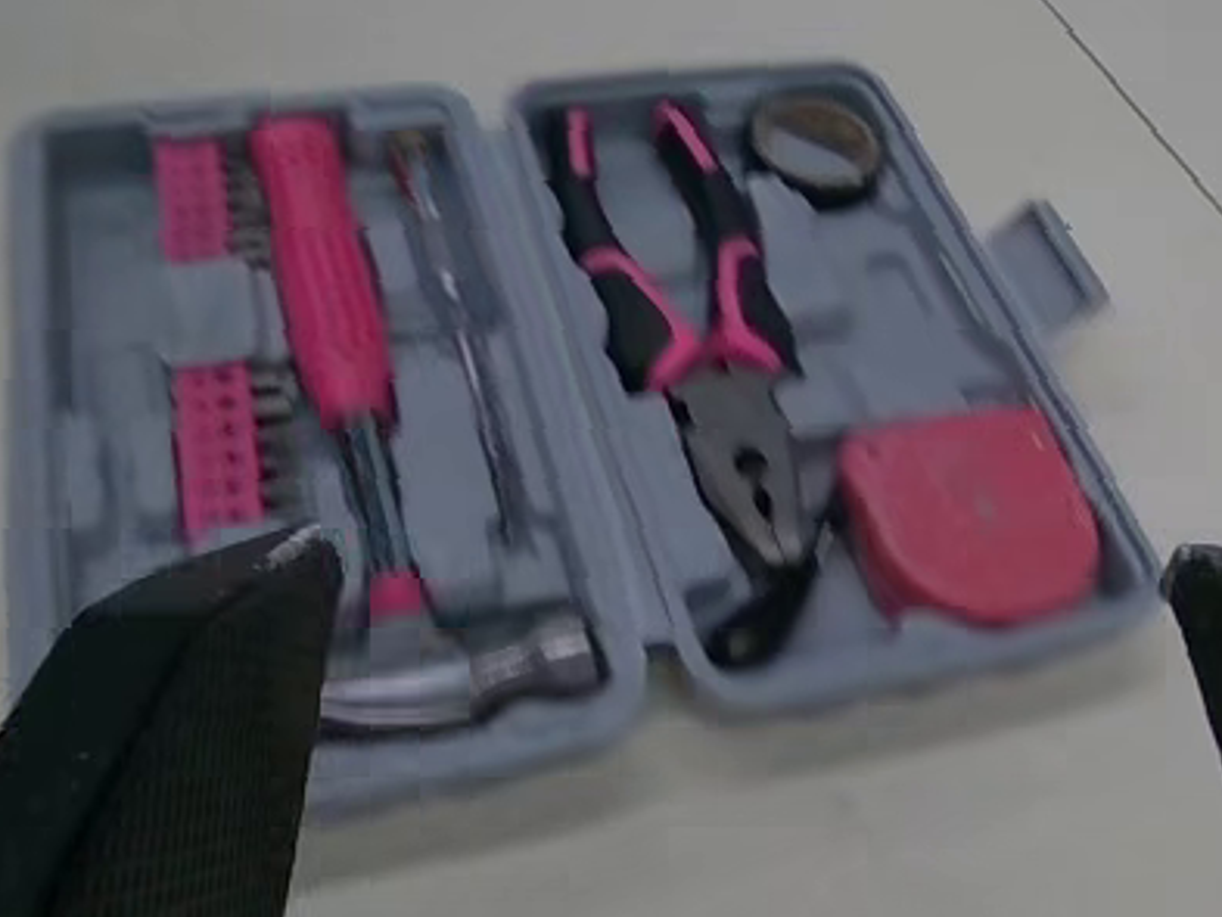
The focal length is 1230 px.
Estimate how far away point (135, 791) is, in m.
0.063
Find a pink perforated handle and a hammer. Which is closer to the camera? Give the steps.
Pink perforated handle: at (328, 278), depth ≈ 29.4 cm
Hammer: at (424, 682), depth ≈ 24.0 cm
Comparison: 24.0 < 29.4
Closer: hammer
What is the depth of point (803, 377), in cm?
31.0
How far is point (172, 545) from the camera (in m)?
0.256
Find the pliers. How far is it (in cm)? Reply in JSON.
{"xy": [719, 371], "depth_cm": 30.6}
